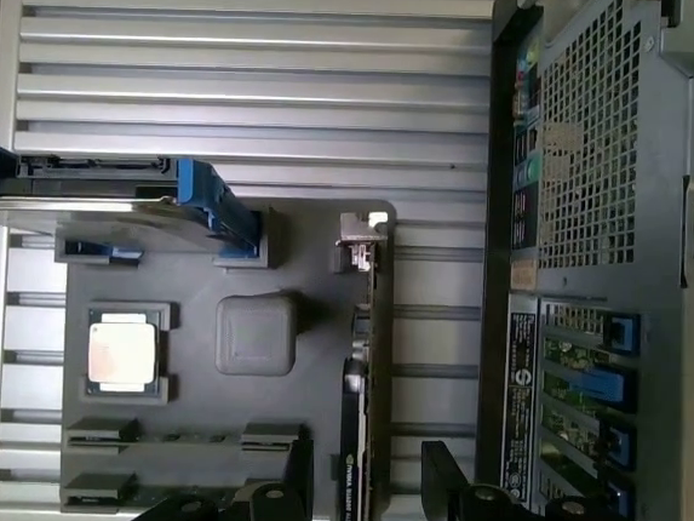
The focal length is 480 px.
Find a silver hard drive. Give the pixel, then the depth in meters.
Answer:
(103,181), 0.164 meters

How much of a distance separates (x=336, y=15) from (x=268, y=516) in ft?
1.06

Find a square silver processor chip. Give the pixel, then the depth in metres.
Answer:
[121,349], 0.291 metres

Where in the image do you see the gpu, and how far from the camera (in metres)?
(359, 376), 0.239 metres

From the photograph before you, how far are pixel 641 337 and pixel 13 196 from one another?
0.755 feet

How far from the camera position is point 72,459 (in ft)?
0.98

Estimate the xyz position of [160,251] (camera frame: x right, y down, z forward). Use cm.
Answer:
(-12.0, -0.6, 30.4)

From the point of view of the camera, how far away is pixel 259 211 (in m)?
0.28

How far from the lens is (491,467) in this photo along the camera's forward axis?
30.1 cm

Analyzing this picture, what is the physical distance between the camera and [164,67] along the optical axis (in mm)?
325

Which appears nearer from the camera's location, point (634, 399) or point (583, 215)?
point (634, 399)

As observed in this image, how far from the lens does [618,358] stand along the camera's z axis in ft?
0.61

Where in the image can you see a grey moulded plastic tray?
(257, 267)

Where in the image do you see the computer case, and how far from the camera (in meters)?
[574, 156], 0.231 meters

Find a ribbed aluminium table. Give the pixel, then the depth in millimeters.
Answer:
[248, 84], 326 millimeters

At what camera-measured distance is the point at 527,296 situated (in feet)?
0.97

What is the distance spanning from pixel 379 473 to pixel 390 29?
0.967 ft

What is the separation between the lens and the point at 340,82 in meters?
0.33

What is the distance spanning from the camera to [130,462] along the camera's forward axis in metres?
0.30

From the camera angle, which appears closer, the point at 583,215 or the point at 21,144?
the point at 583,215

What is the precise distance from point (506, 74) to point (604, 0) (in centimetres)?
9.9

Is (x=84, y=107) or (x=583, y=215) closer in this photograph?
(x=583, y=215)

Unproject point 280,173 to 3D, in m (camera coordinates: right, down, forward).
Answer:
(-0.045, -0.058, 0.323)
